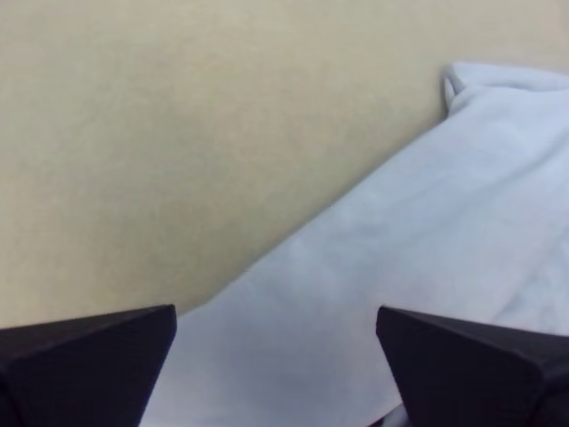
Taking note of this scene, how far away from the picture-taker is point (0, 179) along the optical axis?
0.17 meters

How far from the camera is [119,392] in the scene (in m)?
0.07

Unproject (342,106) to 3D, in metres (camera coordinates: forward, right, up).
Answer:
(0.200, 0.035, 0.065)

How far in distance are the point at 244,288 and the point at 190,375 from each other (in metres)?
0.05

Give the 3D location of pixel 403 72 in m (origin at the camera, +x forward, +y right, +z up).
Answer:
(0.212, 0.081, 0.096)

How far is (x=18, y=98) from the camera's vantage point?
0.594ft

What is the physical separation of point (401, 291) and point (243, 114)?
0.13 metres

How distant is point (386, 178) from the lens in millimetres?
193

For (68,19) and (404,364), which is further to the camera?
(68,19)

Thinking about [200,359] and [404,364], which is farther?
[200,359]

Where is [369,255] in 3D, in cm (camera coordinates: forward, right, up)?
(18.2, 4.6, -2.2)

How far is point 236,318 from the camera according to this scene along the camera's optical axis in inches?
6.51

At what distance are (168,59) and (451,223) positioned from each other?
0.20 m

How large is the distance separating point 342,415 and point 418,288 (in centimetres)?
8.1

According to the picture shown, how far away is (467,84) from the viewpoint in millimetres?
217

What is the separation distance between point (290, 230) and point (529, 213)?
171mm

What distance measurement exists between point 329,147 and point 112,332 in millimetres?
155

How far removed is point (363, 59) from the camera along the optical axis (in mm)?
210

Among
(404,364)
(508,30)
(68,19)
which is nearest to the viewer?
(404,364)

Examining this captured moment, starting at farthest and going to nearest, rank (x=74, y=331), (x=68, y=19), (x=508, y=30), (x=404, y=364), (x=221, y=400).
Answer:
(x=508, y=30) > (x=68, y=19) > (x=221, y=400) > (x=404, y=364) > (x=74, y=331)

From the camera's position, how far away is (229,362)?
0.16m

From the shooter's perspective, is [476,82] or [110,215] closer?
[110,215]

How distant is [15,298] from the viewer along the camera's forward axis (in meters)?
0.15
